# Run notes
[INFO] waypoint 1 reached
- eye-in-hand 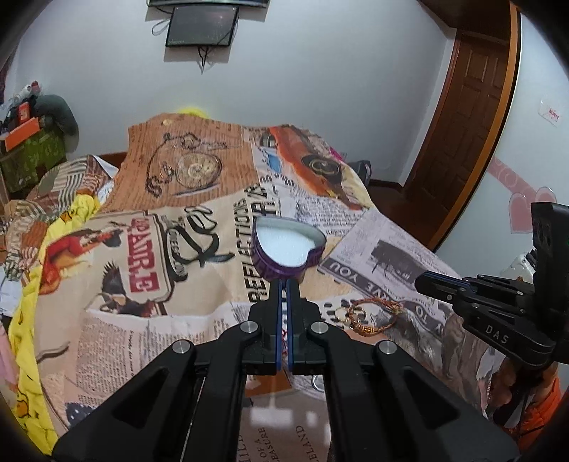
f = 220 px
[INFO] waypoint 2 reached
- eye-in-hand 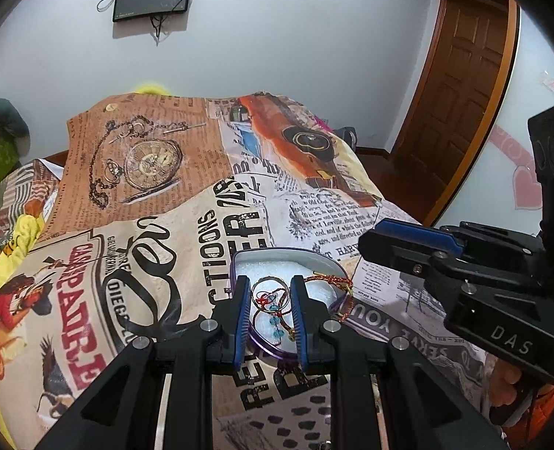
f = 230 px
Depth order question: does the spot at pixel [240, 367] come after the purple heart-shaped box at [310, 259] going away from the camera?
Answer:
no
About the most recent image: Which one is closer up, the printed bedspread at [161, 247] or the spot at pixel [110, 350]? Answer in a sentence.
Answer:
Measured from the camera, the closer of the printed bedspread at [161, 247] and the spot at pixel [110, 350] is the spot at pixel [110, 350].
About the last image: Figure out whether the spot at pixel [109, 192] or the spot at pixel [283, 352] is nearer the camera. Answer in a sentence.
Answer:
Of the two, the spot at pixel [283, 352] and the spot at pixel [109, 192], the one nearest the camera is the spot at pixel [283, 352].
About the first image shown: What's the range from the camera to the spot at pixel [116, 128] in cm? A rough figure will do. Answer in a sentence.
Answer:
The spot at pixel [116, 128] is at a depth of 102 cm.
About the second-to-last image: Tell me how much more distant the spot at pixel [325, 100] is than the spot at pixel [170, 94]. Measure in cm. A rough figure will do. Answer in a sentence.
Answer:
The depth of the spot at pixel [325, 100] exceeds that of the spot at pixel [170, 94] by 32 cm.
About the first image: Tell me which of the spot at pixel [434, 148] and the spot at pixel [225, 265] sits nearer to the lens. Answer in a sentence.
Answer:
Looking at the spot at pixel [434, 148] and the spot at pixel [225, 265], the camera sits closer to the spot at pixel [225, 265].
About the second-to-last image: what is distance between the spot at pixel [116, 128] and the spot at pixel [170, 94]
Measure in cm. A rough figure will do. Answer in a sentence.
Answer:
distance from the spot at pixel [116, 128] to the spot at pixel [170, 94] is roughly 44 cm
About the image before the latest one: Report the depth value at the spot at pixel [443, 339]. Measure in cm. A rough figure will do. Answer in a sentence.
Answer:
The spot at pixel [443, 339] lies at roughly 20 cm from the camera.
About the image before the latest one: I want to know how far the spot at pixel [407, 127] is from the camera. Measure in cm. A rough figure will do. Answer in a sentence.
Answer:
As far as I can tell, the spot at pixel [407, 127] is 167 cm from the camera.
